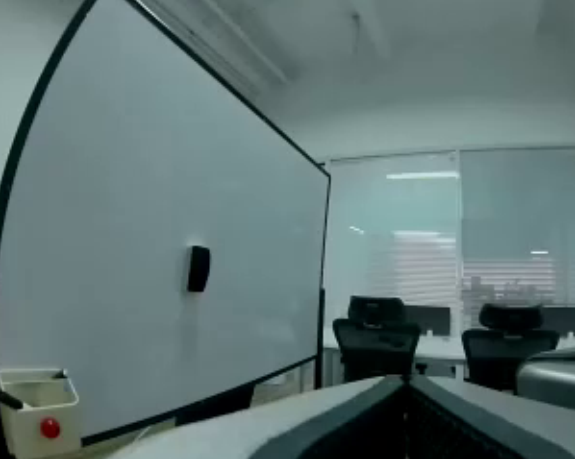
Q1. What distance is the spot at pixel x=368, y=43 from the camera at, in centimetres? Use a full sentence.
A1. The depth of the spot at pixel x=368, y=43 is 264.6 cm.

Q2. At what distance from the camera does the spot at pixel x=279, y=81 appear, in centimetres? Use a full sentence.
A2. The spot at pixel x=279, y=81 appears at a camera distance of 338.2 cm.

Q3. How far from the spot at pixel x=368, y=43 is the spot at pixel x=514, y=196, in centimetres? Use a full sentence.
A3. The distance of the spot at pixel x=514, y=196 from the spot at pixel x=368, y=43 is about 214.1 cm.

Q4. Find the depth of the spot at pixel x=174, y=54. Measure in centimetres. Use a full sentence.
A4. The spot at pixel x=174, y=54 appears at a camera distance of 68.3 cm.

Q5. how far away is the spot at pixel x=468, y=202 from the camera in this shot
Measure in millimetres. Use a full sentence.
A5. The camera is separated from the spot at pixel x=468, y=202 by 1960 mm.

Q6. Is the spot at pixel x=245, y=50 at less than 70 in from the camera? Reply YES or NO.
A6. NO

